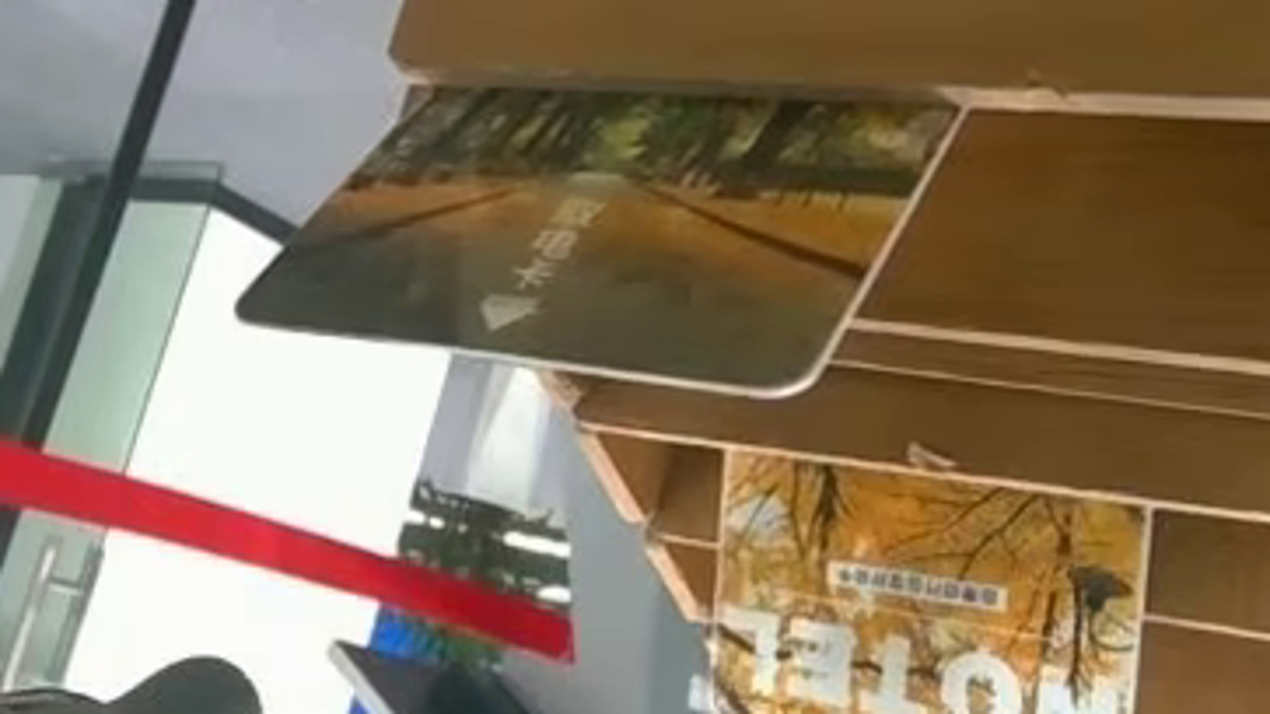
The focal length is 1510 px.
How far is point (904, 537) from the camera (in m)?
0.171
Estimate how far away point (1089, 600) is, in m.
0.158
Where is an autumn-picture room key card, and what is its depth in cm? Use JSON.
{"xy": [928, 593], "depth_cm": 16.9}
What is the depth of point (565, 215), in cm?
11.7
